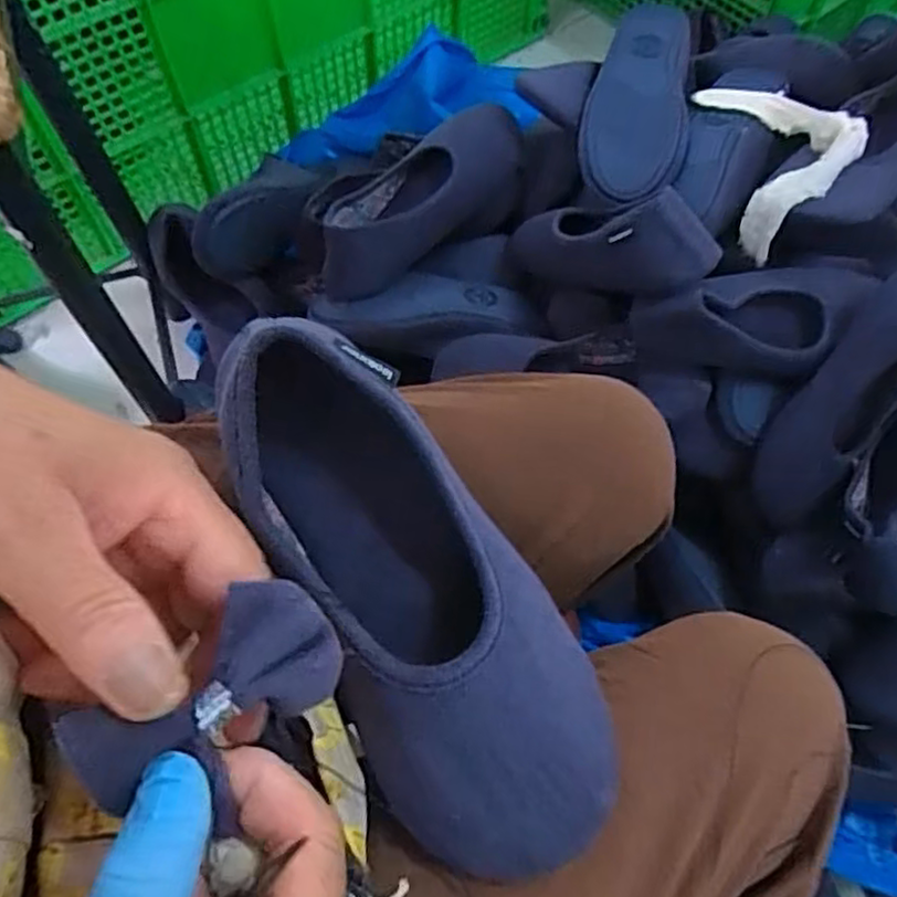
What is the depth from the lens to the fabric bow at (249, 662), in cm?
20.1
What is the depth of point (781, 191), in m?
0.666
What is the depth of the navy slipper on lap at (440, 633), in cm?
30.7
